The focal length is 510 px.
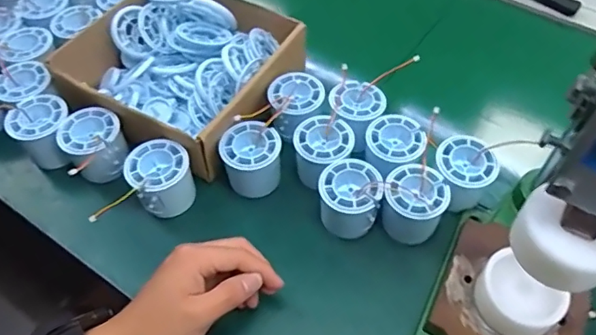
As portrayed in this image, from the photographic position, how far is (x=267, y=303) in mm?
449

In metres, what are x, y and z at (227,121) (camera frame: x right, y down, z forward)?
(-0.064, -0.043, 0.468)

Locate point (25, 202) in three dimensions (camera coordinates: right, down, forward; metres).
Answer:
(-0.261, 0.033, 0.506)

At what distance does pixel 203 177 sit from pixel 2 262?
105.9 centimetres

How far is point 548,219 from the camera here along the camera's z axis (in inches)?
11.90

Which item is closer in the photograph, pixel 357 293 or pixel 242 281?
pixel 242 281

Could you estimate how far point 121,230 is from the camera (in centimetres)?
48.4

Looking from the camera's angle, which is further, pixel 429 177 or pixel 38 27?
pixel 38 27

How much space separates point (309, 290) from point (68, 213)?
0.773 feet

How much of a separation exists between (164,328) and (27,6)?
0.434 metres

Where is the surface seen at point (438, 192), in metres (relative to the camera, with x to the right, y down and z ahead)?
(0.122, 0.021, 0.440)

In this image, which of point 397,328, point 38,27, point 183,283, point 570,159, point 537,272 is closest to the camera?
point 570,159

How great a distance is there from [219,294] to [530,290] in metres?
0.232

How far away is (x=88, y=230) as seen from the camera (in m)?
0.479

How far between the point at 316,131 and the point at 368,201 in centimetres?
9.1

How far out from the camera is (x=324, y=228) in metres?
0.482

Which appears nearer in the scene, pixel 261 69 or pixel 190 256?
pixel 190 256

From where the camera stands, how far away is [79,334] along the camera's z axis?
1.245 feet

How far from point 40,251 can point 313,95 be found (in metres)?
1.095

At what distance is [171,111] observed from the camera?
0.529 meters

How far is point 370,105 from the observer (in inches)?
19.70

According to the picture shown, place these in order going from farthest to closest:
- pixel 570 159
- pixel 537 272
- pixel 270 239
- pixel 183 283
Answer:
pixel 270 239
pixel 183 283
pixel 537 272
pixel 570 159

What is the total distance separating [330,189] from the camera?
1.460 ft
